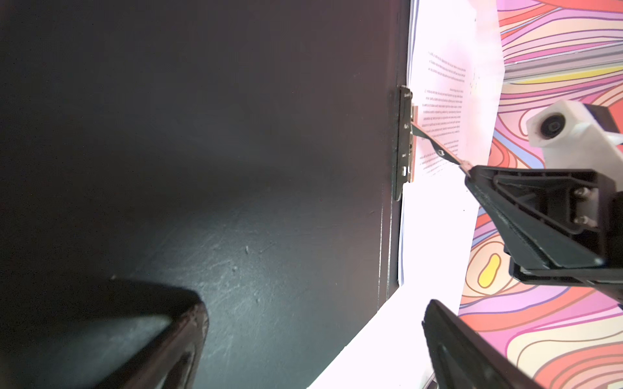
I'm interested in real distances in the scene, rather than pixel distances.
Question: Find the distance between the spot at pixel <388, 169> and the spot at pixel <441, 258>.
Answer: Approximately 10.6 inches

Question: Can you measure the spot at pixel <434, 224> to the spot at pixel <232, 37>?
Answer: Approximately 13.2 inches

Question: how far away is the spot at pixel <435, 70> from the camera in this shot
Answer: Approximately 9.7 inches

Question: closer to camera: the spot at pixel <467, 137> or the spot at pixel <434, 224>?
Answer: The spot at pixel <434, 224>

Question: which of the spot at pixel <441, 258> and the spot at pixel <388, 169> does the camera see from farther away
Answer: The spot at pixel <441, 258>

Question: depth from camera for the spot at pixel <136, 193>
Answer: Approximately 3.0 inches

